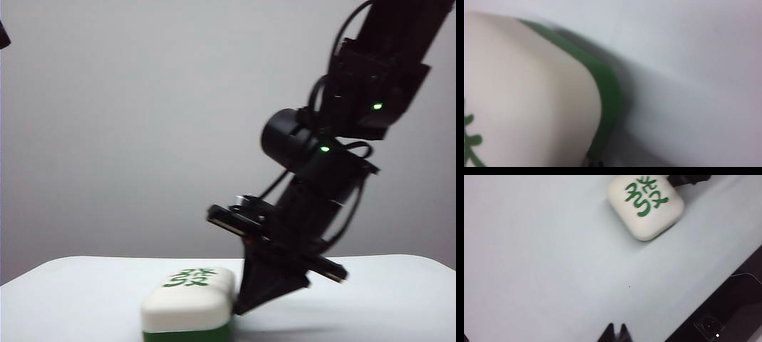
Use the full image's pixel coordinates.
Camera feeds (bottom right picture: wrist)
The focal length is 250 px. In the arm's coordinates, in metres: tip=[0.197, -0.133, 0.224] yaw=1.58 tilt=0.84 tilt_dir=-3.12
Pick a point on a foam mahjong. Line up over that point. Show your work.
Foam mahjong: pixel (645, 199)
Spot straight below the gripper: (634, 322)
Error right in the image ≈ 0.012 m
Error up in the image ≈ 0.174 m
Image right, in the arm's axes = (cos(yaw), sin(yaw)) = (cos(1.58), sin(1.58)) = (-0.009, 1.000)
Image up, in the arm's axes = (-sin(yaw), cos(yaw)) = (-1.000, -0.009)
Move = error right × image right + error up × image up = 0.012 × (-0.009, 1.000) + 0.174 × (-1.000, -0.009) = (-0.174, 0.010) m
Target = tip + move = (0.197, -0.133) + (-0.174, 0.010) = (0.023, -0.123) m
Distance to move = √((-0.174)² + 0.010²) = 0.174 m
Already lined up (within 0.02 m)? 0.174 ≥ 0.02, so no
